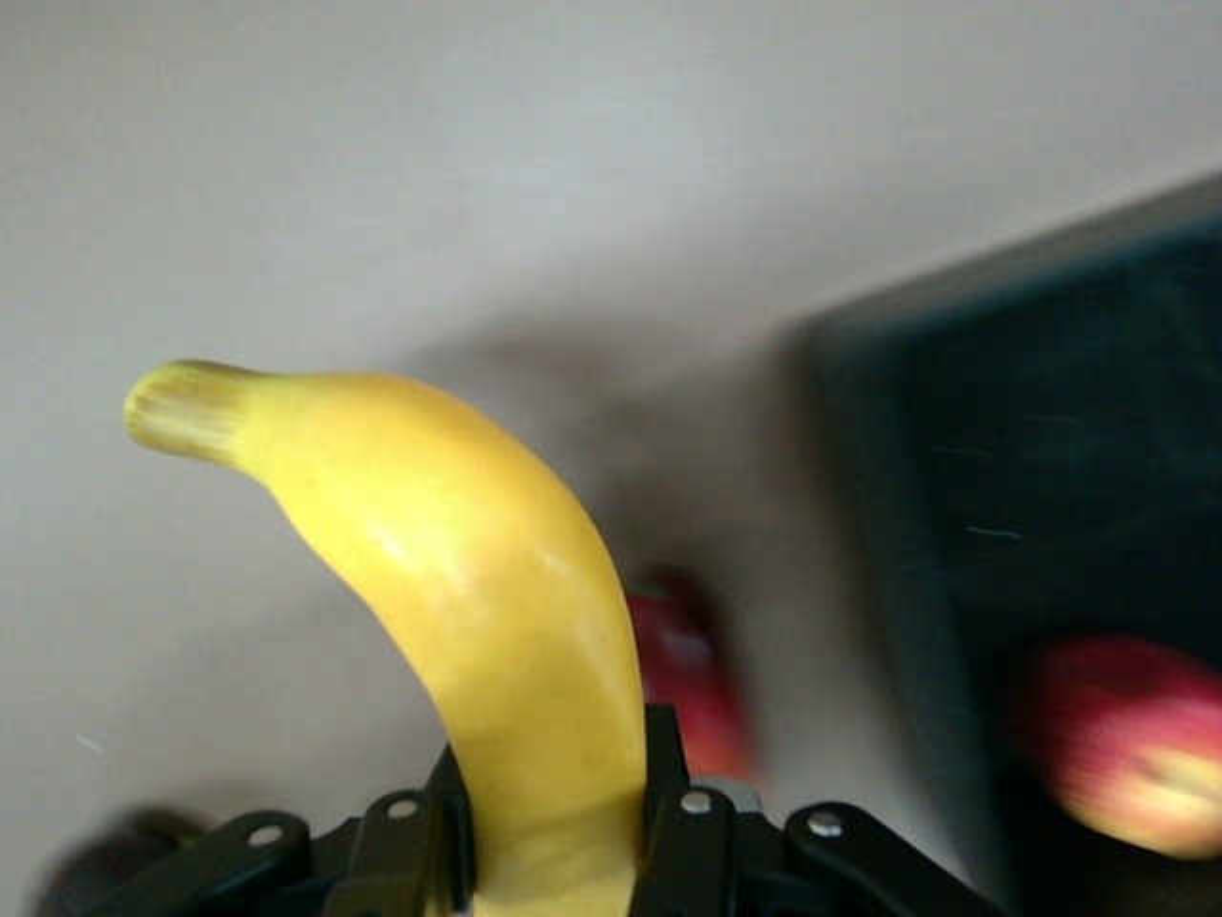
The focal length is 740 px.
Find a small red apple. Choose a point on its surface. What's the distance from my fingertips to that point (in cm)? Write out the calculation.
Where the fingertips would meet: pixel (570, 746), depth ≈ 16.4 cm
Small red apple: pixel (1114, 711), depth ≈ 27.6 cm
Forward = object depth - fingertip depth = 27.6 - 16.4 = 11.2 cm
Right of the fingertips ≈ 19.7 cm
Down from the fingertips ≈ 3.0 cm
Straight-line distance = √(forward² + right² + down²) = √(11.2² + 19.7² + 3.0²) = 22.9 cm
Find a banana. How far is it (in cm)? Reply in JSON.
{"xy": [434, 514], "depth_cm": 11.7}
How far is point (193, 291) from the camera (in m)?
0.26
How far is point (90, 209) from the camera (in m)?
0.25
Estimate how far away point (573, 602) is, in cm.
12.4
